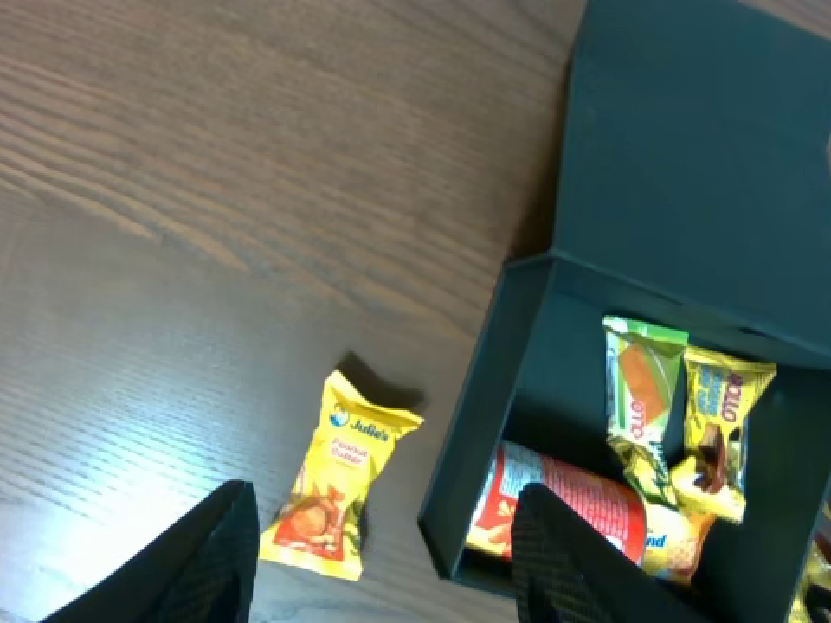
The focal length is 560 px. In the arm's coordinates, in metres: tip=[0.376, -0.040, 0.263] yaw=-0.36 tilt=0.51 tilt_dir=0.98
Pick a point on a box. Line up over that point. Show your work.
Box: pixel (698, 243)
Going straight down, the gripper lands at: (327, 381)
Offset right in the picture: about 0.210 m
Offset up in the picture: about 0.082 m
Picture right, in the arm's axes = (cos(yaw), sin(yaw)) = (cos(-0.36), sin(-0.36)) = (0.936, -0.352)
Picture up, in the arm's axes = (-sin(yaw), cos(yaw)) = (0.352, 0.936)
Move = offset right * picture right + offset up * picture up = 0.210 * (0.936, -0.352) + 0.082 * (0.352, 0.936) = (0.225, 0.003) m
New position = tip + move = (0.376, -0.040) + (0.225, 0.003) = (0.601, -0.037) m
Length of the move = sqrt(0.225^2 + 0.003^2) = 0.225 m
Already lined up (within 0.02 m)? 0.225 >= 0.02, so no
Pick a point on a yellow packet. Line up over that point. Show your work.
Yellow packet: pixel (310, 539)
Going straight down, the gripper lands at: (327, 381)
Offset right in the picture: about -0.010 m
Offset up in the picture: about -0.093 m
Picture right, in the arm's axes = (cos(yaw), sin(yaw)) = (cos(-0.36), sin(-0.36)) = (0.936, -0.352)
Picture up, in the arm's axes = (-sin(yaw), cos(yaw)) = (0.352, 0.936)
Move = offset right * picture right + offset up * picture up = -0.010 * (0.936, -0.352) + (-0.093) * (0.352, 0.936) = (-0.042, -0.084) m
New position = tip + move = (0.376, -0.040) + (-0.042, -0.084) = (0.334, -0.124) m
Length of the move = sqrt((-0.042)^2 + (-0.084)^2) = 0.094 m
Already lined up (within 0.02 m)? 0.094 >= 0.02, so no
